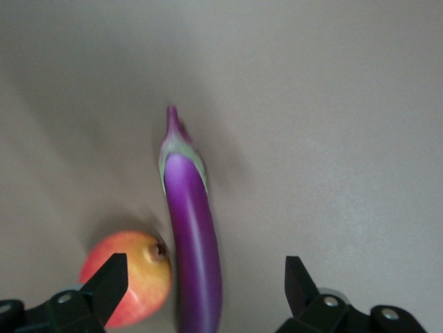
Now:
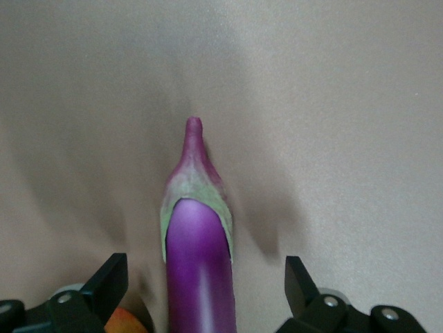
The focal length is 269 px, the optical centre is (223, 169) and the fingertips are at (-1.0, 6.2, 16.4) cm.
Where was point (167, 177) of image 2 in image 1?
[160, 142]
